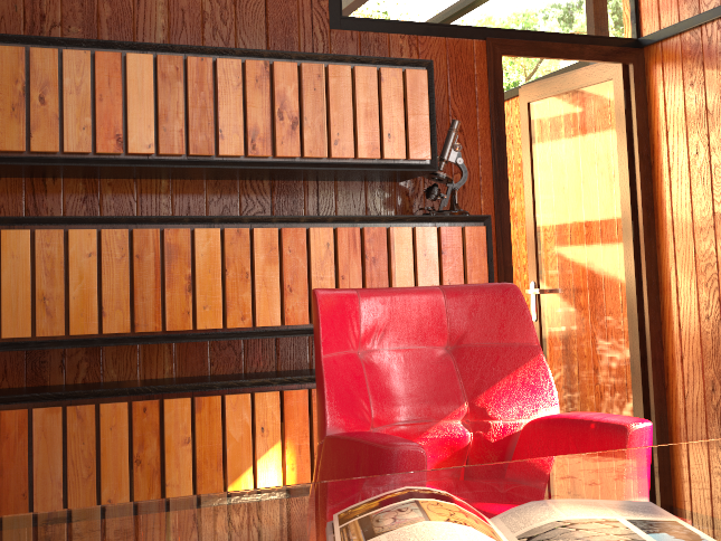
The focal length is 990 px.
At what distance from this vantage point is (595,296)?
14.2ft

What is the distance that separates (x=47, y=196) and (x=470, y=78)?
1639 millimetres

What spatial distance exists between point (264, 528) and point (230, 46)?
2.44m

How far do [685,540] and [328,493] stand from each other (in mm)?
588

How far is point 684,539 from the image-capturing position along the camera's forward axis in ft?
3.59

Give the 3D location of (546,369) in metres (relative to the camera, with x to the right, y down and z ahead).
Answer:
(0.45, 0.24, 2.40)

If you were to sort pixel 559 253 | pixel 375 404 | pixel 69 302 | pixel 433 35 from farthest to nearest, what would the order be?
pixel 559 253 → pixel 433 35 → pixel 69 302 → pixel 375 404

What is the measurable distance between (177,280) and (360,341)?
83 cm

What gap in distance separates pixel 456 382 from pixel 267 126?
1.13 m

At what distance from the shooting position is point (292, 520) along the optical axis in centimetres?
134

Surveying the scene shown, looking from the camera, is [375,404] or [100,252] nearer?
[375,404]

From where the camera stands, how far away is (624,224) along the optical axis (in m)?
4.17

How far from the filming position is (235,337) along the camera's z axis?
3108 millimetres

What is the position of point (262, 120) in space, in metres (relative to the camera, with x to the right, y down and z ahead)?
(-0.31, -0.48, 3.14)

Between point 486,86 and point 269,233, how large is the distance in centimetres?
120

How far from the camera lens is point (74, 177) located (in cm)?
320

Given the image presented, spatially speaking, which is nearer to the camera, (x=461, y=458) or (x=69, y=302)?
(x=461, y=458)

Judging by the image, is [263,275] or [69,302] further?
[263,275]

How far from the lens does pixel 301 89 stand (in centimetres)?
321

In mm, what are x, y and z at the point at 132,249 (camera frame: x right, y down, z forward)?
(-692, -63, 3005)

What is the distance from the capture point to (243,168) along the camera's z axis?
10.3 ft

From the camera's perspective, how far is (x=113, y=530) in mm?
1318

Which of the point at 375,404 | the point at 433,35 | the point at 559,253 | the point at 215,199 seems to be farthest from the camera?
the point at 559,253
